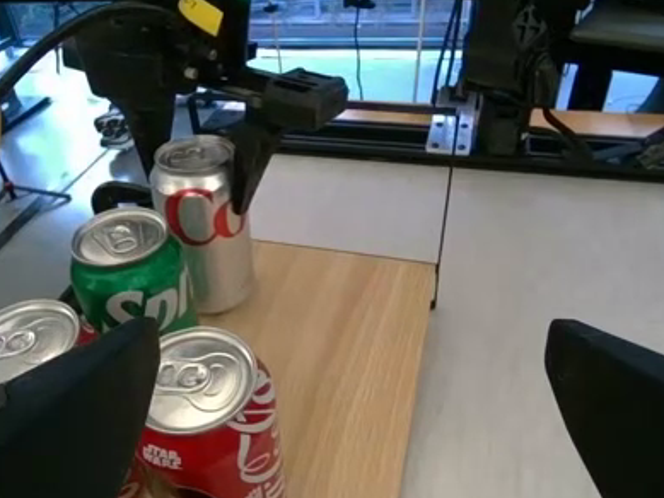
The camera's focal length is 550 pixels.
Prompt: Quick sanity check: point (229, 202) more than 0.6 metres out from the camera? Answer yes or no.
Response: no

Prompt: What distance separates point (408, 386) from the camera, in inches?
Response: ~14.2 inches

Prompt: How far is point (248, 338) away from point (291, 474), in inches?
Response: ~4.3 inches

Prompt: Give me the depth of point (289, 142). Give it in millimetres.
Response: ~690 millimetres

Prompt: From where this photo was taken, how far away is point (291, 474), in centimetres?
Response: ~31.3 centimetres

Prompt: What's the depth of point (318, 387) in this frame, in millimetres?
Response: ~358 millimetres

